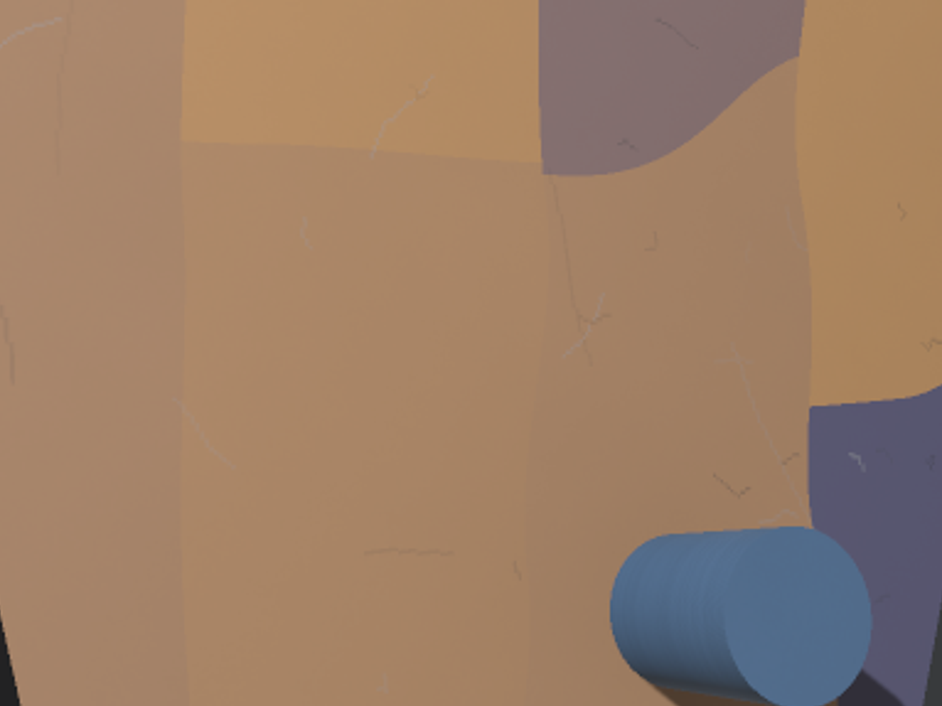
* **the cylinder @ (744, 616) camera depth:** 17.1 cm
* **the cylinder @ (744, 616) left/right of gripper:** Right
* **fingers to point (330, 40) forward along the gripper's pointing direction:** 10.7 cm
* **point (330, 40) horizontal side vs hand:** Left
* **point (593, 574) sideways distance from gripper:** 1.2 cm right
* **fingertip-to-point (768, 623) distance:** 6.6 cm
